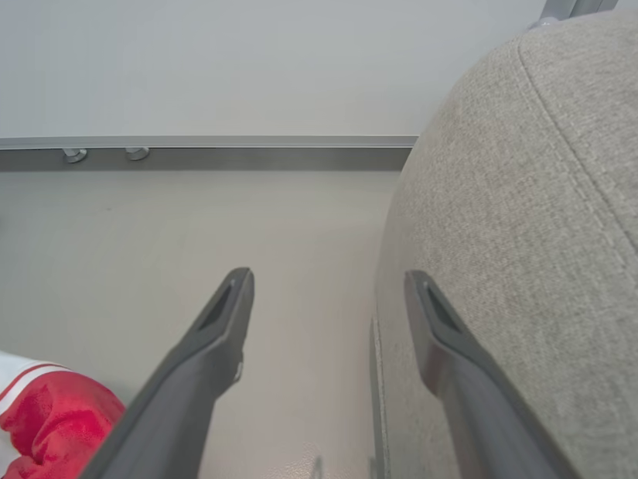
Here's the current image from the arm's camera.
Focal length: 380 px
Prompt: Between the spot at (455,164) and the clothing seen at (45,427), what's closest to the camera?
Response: That would be the spot at (455,164).

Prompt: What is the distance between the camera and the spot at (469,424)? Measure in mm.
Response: Looks like 67 mm.

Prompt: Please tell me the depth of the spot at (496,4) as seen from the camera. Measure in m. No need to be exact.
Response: Maybe 0.41 m.

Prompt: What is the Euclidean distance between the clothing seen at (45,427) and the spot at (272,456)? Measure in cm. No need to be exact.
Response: Best guess: 21 cm.

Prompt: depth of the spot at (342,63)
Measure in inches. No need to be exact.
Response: Its depth is about 18 in.

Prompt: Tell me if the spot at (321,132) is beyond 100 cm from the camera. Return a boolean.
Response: False

